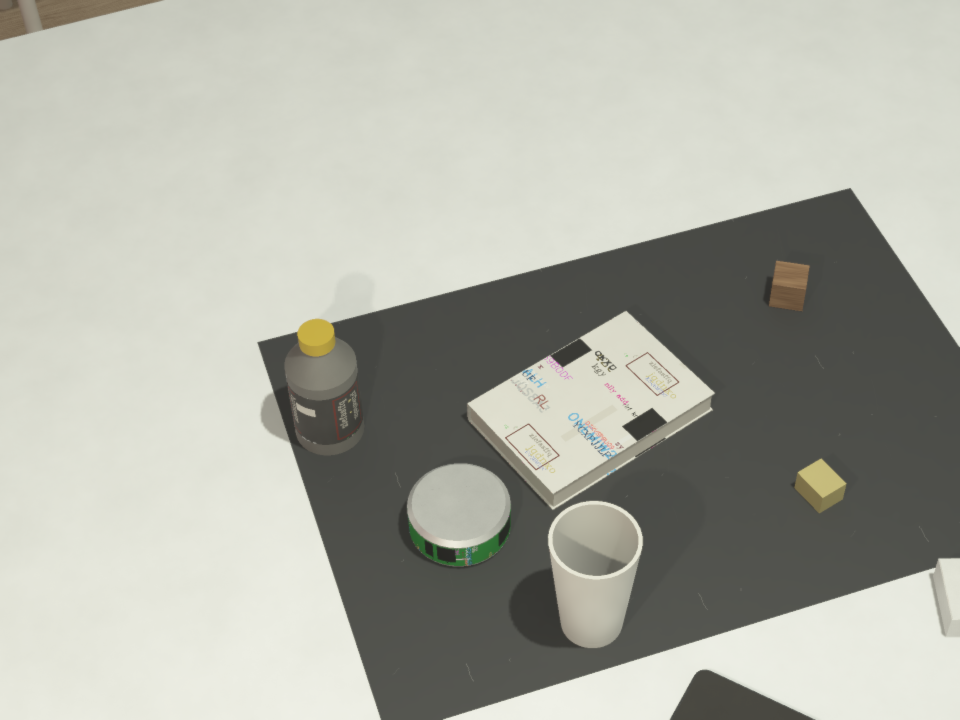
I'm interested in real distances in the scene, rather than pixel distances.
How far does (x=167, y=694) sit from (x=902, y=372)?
694 mm

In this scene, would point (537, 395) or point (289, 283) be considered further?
point (289, 283)

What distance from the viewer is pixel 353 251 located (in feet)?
5.362

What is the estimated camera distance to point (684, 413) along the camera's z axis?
1.472m

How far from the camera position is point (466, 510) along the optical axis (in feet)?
4.564

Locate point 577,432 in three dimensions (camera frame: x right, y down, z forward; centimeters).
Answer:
(8.3, 6.2, 145.5)

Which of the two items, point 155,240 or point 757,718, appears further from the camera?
point 155,240

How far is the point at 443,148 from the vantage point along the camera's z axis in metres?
1.725

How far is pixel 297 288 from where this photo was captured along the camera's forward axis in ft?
5.265

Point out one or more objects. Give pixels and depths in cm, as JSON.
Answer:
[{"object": "block", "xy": [820, 485], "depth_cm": 141.4}, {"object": "can", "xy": [459, 514], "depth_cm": 138.9}]

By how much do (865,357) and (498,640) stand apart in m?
0.439

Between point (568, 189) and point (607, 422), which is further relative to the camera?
point (568, 189)

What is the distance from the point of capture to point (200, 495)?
1.452 m

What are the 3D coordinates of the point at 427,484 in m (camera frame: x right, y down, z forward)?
(-0.043, 0.103, 1.409)

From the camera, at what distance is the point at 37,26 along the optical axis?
2886 mm

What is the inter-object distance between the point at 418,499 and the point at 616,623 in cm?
19.5

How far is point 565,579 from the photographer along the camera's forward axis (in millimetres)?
1270

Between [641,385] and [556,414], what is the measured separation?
0.081 m
